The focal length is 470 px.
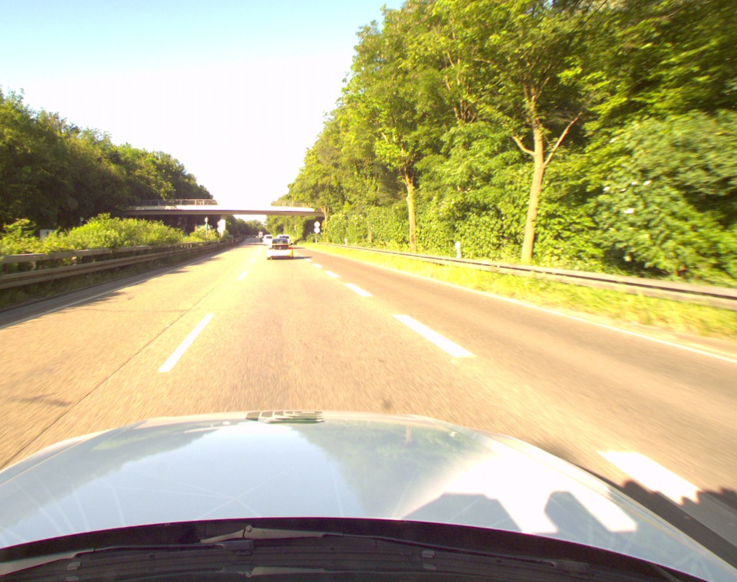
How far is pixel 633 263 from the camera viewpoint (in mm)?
13968

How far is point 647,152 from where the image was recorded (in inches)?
479

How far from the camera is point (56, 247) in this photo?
12.4m

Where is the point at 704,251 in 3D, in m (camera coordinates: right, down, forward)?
(7.08, -0.96, 11.80)

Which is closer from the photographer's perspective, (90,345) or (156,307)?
(90,345)

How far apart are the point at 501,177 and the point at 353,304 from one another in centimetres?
1026

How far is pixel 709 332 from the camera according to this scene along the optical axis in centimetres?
758

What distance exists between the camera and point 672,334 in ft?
26.0

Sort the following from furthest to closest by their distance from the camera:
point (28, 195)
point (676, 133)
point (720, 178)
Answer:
point (28, 195) → point (676, 133) → point (720, 178)

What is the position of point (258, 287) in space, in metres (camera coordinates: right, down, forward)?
(-3.55, -0.10, 14.48)

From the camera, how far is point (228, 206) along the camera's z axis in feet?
232

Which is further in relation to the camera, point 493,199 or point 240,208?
point 240,208

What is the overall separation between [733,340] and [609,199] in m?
6.37

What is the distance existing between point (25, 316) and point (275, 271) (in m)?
13.4

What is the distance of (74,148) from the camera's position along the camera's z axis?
4707 centimetres

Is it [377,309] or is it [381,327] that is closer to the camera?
[381,327]

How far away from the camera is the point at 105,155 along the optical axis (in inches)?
2208

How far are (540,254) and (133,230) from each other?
1874 centimetres

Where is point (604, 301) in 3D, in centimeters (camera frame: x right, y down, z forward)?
(413, 11, 960)

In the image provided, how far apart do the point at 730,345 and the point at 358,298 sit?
22.4 ft

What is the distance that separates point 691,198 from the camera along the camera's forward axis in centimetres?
1172

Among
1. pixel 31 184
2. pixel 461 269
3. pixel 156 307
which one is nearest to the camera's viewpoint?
pixel 156 307

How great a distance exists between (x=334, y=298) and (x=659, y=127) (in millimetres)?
8786
